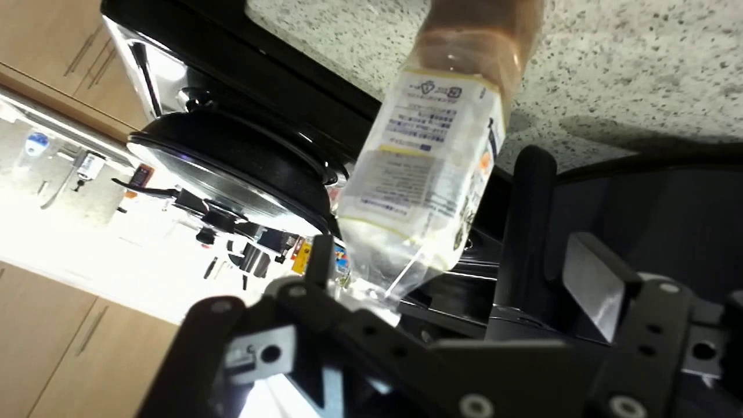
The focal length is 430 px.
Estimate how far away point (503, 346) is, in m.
0.098
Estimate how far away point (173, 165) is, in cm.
47.9
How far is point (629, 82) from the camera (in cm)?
27.0
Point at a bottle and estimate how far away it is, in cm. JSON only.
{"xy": [411, 195], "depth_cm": 18.8}
